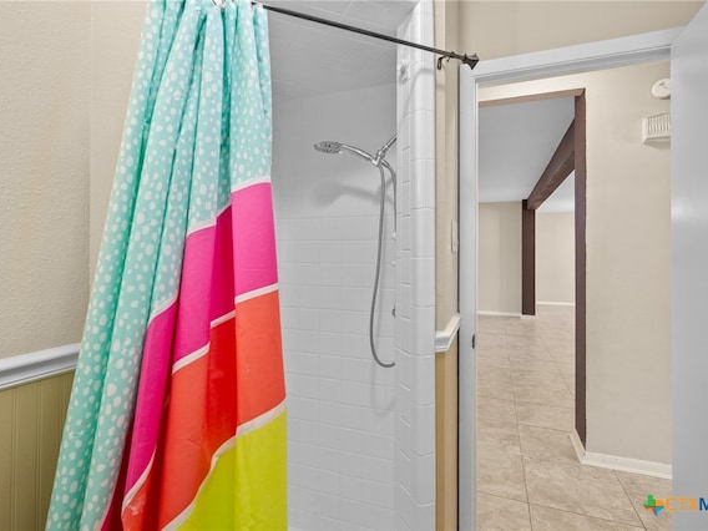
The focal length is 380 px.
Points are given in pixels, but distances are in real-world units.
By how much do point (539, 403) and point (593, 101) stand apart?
7.25 ft

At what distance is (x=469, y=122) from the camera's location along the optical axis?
1.45 meters

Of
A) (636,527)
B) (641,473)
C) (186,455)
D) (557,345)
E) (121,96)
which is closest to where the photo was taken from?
(186,455)

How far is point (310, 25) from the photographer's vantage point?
1225 millimetres

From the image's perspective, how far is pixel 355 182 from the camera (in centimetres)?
180

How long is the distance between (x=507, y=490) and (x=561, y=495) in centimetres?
26

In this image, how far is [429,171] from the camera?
117cm

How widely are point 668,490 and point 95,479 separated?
2581 millimetres

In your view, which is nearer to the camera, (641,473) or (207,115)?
(207,115)

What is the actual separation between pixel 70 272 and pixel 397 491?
1191 mm

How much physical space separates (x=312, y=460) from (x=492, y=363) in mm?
2852

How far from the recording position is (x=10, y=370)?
654mm

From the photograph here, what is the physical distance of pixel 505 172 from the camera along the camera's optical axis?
16.3ft

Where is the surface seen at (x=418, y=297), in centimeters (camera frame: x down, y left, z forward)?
(10, -20, 117)

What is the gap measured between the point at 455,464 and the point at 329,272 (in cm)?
97

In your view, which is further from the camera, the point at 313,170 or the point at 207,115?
the point at 313,170

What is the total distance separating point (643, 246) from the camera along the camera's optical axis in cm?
210

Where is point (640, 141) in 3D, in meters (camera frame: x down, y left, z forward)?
(-0.68, -1.57, 2.09)

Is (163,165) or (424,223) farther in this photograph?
(424,223)

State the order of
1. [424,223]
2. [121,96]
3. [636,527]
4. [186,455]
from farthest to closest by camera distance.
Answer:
[636,527], [424,223], [121,96], [186,455]

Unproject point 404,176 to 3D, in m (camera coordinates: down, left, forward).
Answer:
(-0.29, -0.16, 1.24)

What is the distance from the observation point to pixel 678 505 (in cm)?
126

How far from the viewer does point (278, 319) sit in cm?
77
